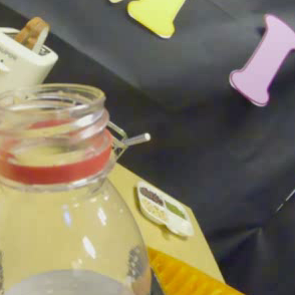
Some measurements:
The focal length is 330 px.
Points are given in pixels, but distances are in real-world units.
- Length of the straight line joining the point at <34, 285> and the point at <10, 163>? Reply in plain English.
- About 4.3 centimetres.
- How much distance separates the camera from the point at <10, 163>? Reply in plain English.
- That's 8.5 centimetres.
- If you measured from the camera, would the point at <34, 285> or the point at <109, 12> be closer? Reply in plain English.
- The point at <34, 285> is nearer.
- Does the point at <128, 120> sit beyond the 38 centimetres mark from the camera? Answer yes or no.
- yes
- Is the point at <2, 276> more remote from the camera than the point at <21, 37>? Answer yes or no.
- no
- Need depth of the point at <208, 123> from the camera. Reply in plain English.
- That's 91.1 centimetres.
